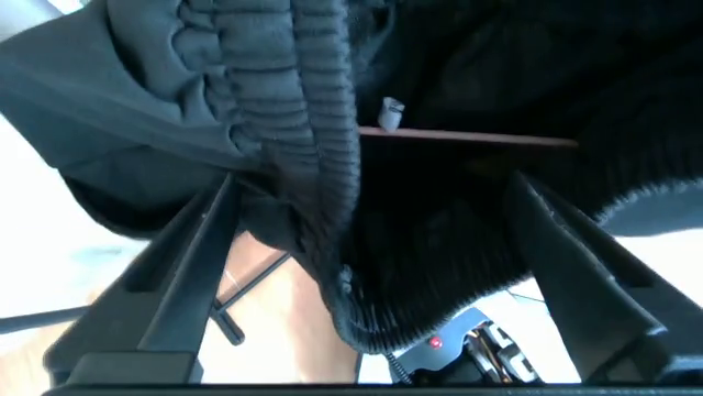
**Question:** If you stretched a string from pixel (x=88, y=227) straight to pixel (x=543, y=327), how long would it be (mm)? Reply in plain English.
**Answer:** The 3D distance between pixel (x=88, y=227) and pixel (x=543, y=327) comes to 1128 mm.

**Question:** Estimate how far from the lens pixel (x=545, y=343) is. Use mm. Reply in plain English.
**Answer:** Looking through the camera, pixel (x=545, y=343) is about 870 mm away.

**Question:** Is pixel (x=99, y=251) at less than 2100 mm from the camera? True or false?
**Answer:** True

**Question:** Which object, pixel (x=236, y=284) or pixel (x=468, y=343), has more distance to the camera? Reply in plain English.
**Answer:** Of the pair pixel (x=236, y=284) and pixel (x=468, y=343), the one farther out is pixel (x=236, y=284).

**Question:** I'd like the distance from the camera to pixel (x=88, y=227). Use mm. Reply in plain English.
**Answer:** Pixel (x=88, y=227) has a depth from the camera of 828 mm.

